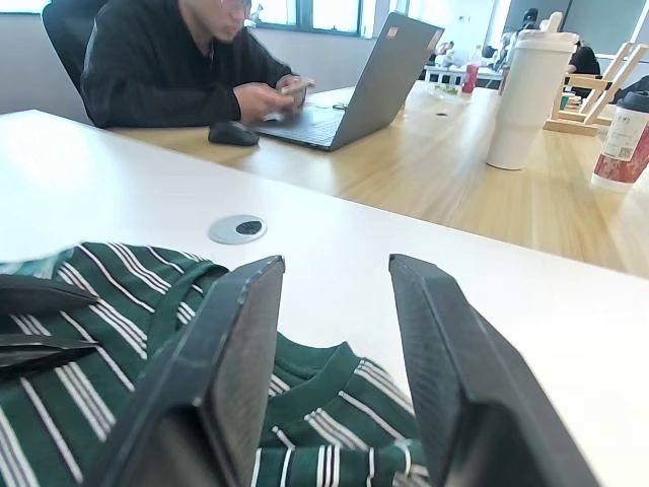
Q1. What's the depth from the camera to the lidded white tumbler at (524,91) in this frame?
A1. 460 mm

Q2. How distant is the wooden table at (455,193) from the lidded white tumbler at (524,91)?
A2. 185 mm

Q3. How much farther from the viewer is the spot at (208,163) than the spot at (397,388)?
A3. 333 mm

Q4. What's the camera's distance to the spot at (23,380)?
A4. 173 mm

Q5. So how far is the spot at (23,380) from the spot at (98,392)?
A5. 46 mm

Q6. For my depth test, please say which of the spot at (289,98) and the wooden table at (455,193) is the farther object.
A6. the spot at (289,98)

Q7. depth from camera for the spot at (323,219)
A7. 372 mm

